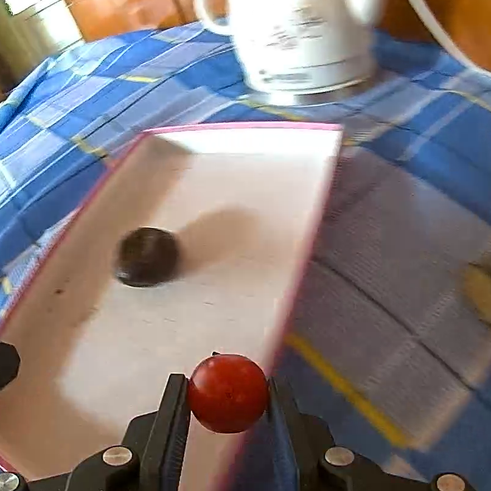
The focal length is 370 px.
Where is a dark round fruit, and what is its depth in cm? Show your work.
Location: (148, 254)
Edge pixels: (117, 253), (178, 262)
Span in pixels = sqrt((178 - 117)^2 + (262 - 253)^2) = 62 px
Physical span: about 4.1 cm
Distance = focal length * physical span / span in pixels = 370 * 4.1 / 62 = 24.5 cm
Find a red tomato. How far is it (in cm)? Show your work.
Location: (226, 386)
Edge pixels: (227, 354), (227, 432)
Span in pixels = 432 - 354 = 78 px
Physical span: about 2.4 cm
Distance = focal length * physical span / span in pixels = 370 * 2.4 / 78 = 11.4 cm
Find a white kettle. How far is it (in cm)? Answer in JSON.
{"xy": [303, 17], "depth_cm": 26.7}
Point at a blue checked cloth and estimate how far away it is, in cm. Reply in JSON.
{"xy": [435, 149], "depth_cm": 25.3}
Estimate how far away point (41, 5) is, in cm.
294.9
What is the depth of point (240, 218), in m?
0.26
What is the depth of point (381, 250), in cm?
21.7
